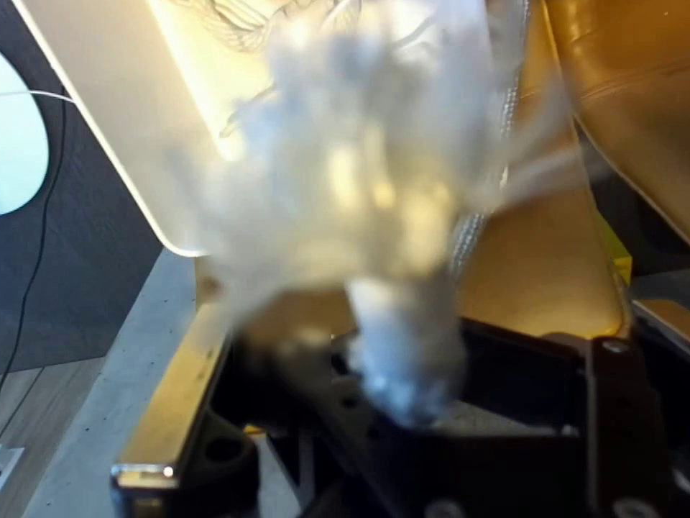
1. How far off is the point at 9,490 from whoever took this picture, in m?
1.480 metres
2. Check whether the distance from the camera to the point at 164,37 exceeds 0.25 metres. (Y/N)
Y
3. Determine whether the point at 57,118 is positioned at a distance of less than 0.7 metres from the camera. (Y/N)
N
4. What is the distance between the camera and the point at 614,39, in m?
0.476 metres
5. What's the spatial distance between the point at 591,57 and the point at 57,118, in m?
1.262 metres
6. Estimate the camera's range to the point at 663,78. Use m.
0.478 metres
